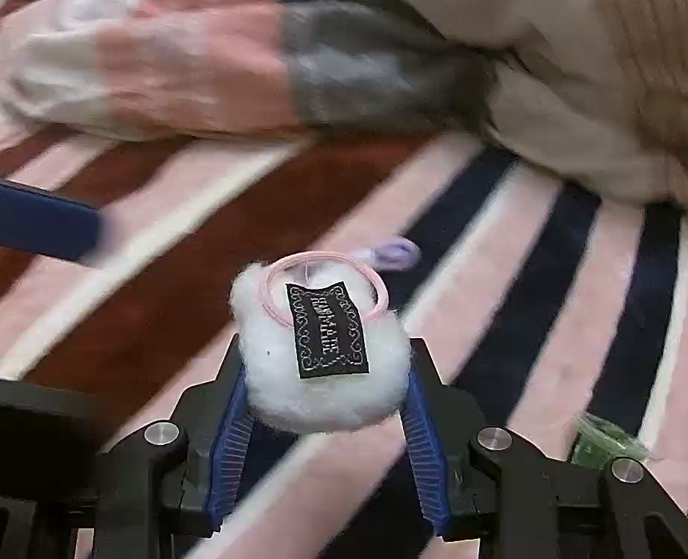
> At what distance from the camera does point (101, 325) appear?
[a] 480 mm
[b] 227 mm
b
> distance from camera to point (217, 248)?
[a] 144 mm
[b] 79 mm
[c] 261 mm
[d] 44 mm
c
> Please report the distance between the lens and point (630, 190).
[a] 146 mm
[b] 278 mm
b
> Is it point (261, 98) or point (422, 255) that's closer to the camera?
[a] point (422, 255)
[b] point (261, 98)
a
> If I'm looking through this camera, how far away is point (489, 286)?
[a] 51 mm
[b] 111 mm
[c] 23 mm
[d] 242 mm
d
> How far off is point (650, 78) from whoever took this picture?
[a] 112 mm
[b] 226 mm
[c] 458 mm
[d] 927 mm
b
